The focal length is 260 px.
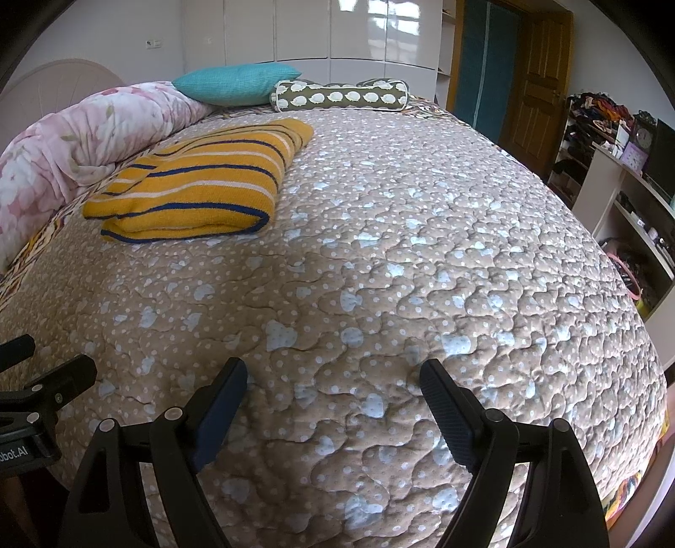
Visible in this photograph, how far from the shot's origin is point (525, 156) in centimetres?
192.3

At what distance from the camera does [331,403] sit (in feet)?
0.382

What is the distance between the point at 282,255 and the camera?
184 millimetres

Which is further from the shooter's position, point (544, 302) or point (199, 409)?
point (544, 302)

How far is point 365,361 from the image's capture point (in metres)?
0.131

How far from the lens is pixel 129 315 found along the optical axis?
5.67 inches

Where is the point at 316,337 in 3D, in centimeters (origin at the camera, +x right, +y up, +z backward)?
(-0.9, -2.5, -13.9)

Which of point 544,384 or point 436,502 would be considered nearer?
point 436,502

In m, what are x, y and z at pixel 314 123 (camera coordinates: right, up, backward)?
(-0.039, 0.365, -0.480)

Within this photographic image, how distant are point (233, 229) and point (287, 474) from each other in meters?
0.175

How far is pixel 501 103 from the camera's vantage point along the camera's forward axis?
2032 mm

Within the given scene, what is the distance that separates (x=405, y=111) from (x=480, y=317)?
86.3 cm

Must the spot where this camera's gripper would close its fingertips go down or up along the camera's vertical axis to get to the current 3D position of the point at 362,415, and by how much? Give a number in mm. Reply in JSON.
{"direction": "down", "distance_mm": 22}

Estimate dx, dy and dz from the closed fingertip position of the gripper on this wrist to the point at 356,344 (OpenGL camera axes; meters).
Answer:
(0.012, 0.007, -0.008)

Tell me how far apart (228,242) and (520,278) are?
0.239 meters

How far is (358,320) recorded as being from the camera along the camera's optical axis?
0.488ft

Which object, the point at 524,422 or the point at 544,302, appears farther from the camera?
the point at 544,302

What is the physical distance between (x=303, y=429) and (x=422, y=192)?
0.825ft

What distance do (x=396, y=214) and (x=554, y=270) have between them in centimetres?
16.4

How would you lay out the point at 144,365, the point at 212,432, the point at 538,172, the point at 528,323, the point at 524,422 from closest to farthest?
the point at 212,432 < the point at 524,422 < the point at 144,365 < the point at 528,323 < the point at 538,172

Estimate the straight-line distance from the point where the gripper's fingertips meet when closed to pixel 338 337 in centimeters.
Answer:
1.6

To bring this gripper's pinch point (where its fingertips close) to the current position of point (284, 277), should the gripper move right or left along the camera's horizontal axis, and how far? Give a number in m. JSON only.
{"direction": "left", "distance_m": 0.032}

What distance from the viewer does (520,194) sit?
0.276m

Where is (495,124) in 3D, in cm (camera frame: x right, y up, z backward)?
(203.5, 207.6, -226.2)

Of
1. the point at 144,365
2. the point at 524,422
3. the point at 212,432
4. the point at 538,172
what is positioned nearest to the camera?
the point at 212,432

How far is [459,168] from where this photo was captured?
1.056 feet

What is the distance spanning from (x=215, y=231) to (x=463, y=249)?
0.672 feet
